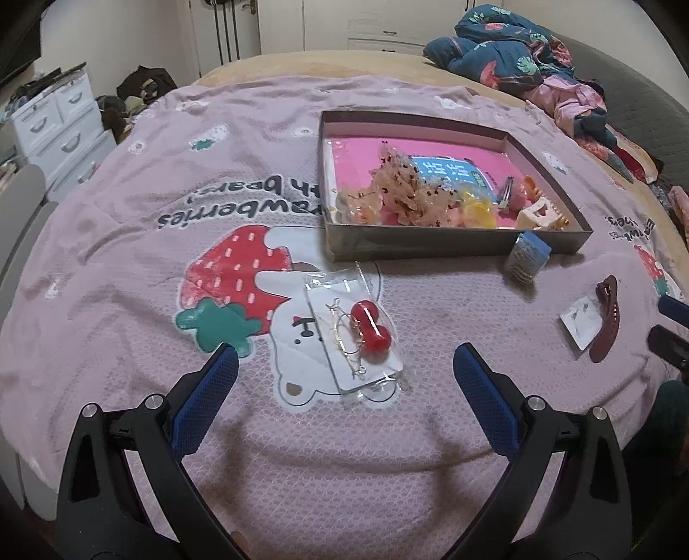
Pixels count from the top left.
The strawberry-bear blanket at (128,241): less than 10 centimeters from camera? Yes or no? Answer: no
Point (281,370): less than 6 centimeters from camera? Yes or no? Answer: no
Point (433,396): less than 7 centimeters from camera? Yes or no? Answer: no
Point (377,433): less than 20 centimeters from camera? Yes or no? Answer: yes
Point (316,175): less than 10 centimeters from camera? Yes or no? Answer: no
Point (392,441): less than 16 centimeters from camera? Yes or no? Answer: yes
